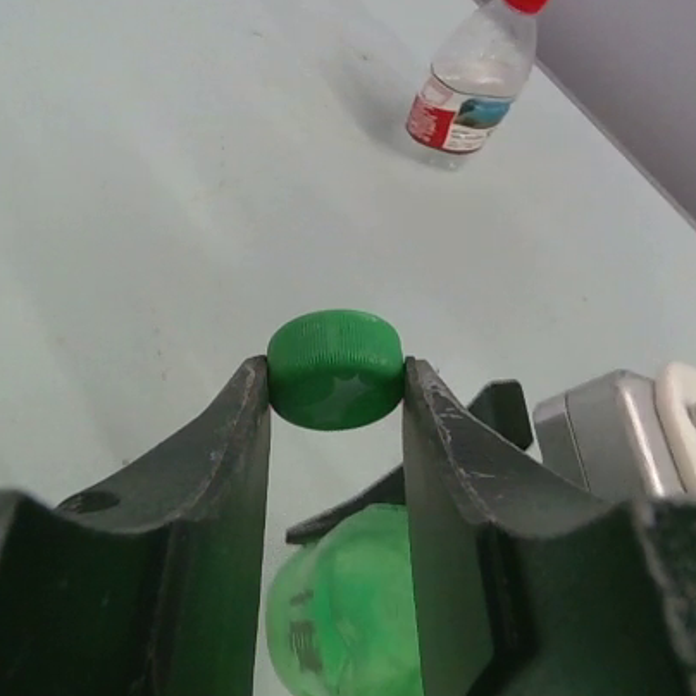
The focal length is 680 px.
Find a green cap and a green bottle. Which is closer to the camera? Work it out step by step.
Green cap: pixel (336, 359), depth: about 13.3 cm
Green bottle: pixel (340, 603), depth: about 16.4 cm
Comparison: 13.3 < 16.4
Closer: green cap
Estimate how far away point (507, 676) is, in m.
0.067
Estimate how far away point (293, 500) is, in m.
0.399
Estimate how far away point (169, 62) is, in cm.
54.3
